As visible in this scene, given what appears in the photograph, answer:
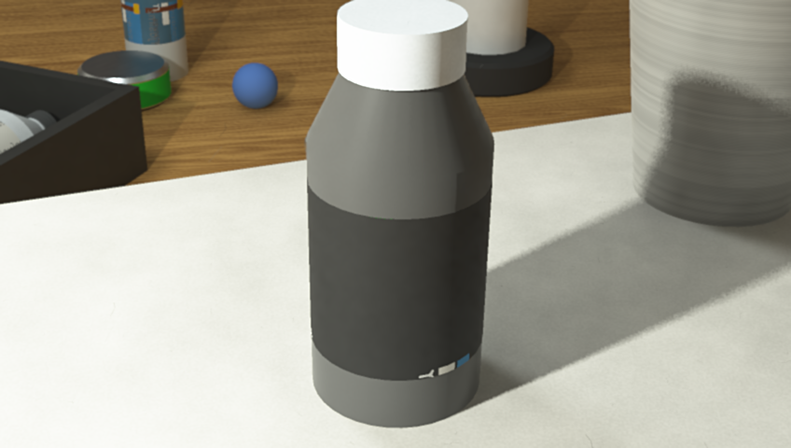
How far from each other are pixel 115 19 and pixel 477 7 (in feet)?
1.49

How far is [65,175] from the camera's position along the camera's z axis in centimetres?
82.1

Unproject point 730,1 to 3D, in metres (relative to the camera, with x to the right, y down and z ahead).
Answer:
(0.102, -0.068, 0.334)

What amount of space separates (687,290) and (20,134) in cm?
63.6

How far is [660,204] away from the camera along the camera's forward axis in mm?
388

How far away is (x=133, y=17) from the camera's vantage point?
1.07 meters

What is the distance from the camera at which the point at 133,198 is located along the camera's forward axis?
0.39 m

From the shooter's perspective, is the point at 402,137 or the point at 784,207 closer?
the point at 402,137

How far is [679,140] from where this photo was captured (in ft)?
1.21

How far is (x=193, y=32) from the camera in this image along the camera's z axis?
48.59 inches

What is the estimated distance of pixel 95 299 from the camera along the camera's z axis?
13.13 inches

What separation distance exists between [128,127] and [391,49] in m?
0.68

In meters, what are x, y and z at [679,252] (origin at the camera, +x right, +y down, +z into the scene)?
(0.094, 0.009, 0.364)

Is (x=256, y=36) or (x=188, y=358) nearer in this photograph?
(x=188, y=358)

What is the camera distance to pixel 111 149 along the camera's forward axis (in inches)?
34.15

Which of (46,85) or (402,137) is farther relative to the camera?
(46,85)

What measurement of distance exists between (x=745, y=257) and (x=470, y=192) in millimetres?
144
